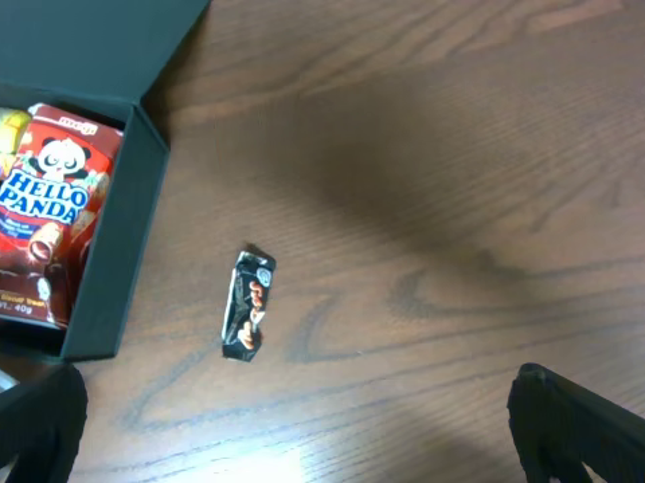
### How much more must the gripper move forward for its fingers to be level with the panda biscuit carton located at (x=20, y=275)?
6.0in

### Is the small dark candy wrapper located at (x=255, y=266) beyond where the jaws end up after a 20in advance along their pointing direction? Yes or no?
no

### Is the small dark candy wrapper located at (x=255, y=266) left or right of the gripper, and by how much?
left by 1.3in

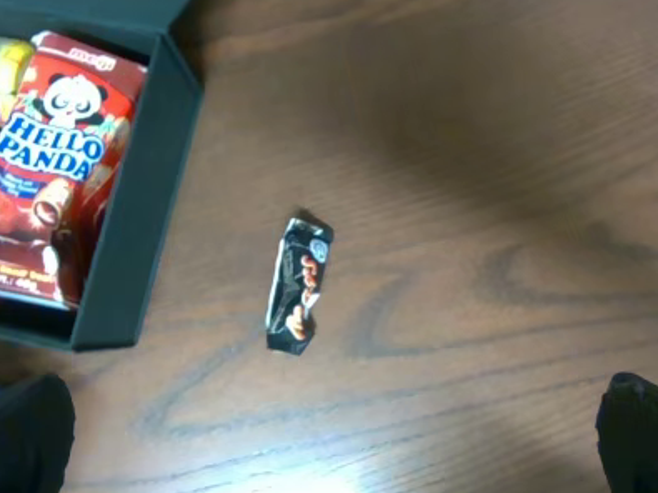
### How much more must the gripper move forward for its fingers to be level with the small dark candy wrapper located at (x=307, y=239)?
9.3in

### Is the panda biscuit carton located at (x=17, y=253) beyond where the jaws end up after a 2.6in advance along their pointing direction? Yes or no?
yes

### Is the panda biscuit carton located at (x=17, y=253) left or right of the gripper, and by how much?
left by 6.1in

